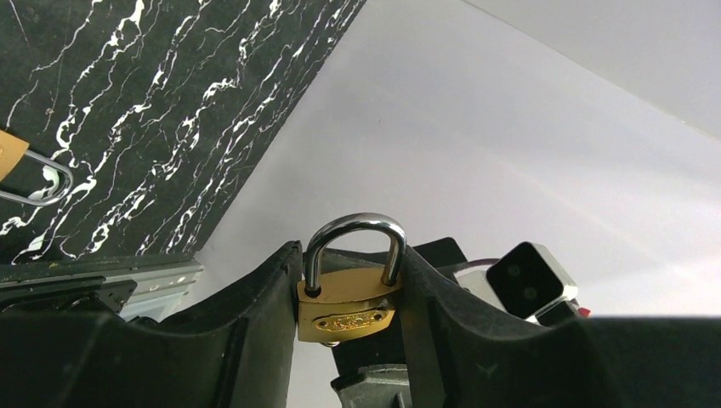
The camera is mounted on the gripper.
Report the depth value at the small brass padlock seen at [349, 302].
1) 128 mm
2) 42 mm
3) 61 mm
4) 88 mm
1) 128 mm
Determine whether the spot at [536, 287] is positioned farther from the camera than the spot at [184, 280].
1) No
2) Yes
1) No
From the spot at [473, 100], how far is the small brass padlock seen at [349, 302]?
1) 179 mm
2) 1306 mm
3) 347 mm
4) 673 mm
4) 673 mm
